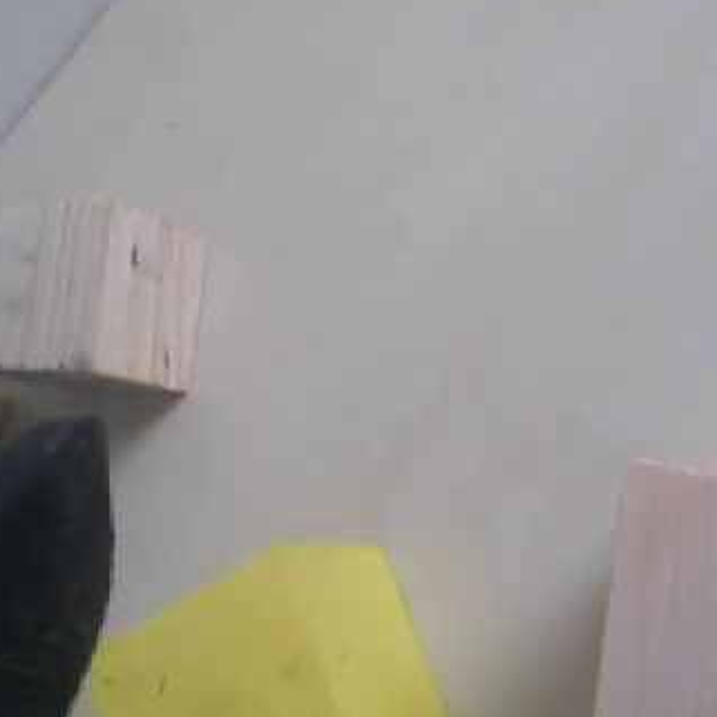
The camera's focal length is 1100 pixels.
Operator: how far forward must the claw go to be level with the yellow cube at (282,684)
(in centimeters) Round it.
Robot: approx. 10 centimeters
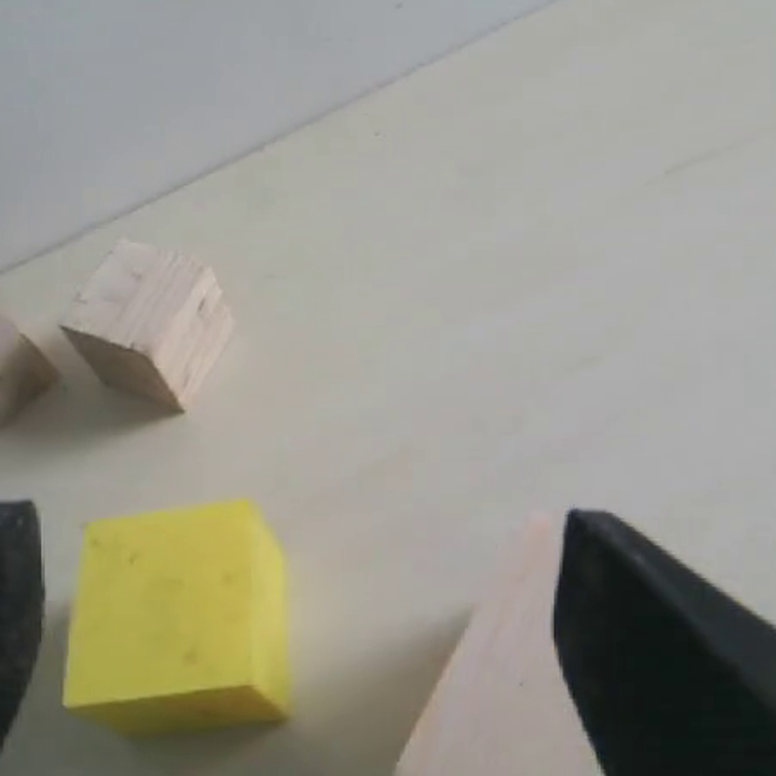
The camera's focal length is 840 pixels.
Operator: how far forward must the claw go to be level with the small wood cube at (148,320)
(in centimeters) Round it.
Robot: approx. 24 centimeters
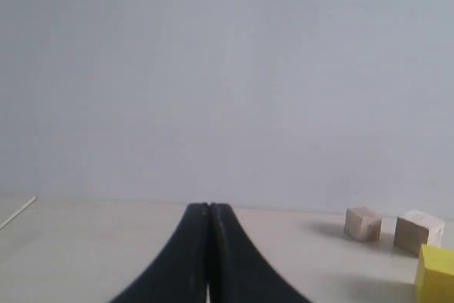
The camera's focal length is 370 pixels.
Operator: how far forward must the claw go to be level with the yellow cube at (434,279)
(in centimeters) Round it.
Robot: approx. 25 centimeters
